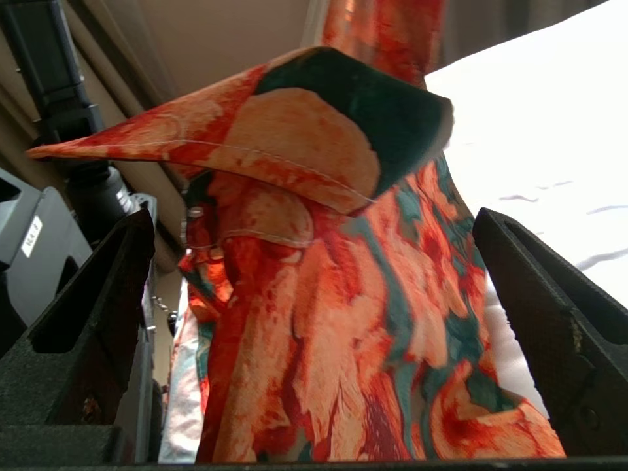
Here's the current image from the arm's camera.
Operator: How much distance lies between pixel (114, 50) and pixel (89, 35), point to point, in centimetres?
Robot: Around 7.6 cm.
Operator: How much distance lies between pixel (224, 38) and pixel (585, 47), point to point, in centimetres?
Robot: Around 103.3 cm.
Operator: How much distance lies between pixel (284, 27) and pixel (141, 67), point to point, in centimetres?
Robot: Around 49.1 cm.
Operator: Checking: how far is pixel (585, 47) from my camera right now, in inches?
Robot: 26.8 in from the camera.
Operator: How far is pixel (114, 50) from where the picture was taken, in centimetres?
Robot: I'd say 119.6 cm.
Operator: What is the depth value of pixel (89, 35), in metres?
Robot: It's about 1.138 m away.
